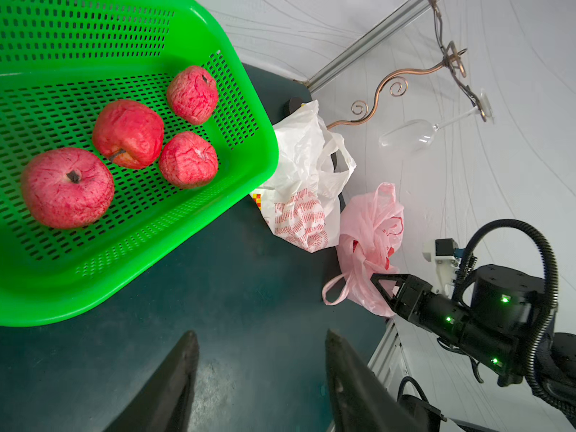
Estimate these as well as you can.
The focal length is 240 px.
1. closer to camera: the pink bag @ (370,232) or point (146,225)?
Of the pink bag @ (370,232) and point (146,225), nearest the camera position is point (146,225).
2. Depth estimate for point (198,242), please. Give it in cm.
Point (198,242) has a depth from the camera of 34.9cm.
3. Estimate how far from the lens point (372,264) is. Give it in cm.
The range from the camera to point (372,264) is 49.2cm.
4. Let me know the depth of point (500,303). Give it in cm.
The estimated depth of point (500,303) from the camera is 31.1cm.
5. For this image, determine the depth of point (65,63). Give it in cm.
Point (65,63) is at a depth of 25.1cm.
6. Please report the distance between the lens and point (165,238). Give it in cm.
Point (165,238) appears at a camera distance of 22.2cm.
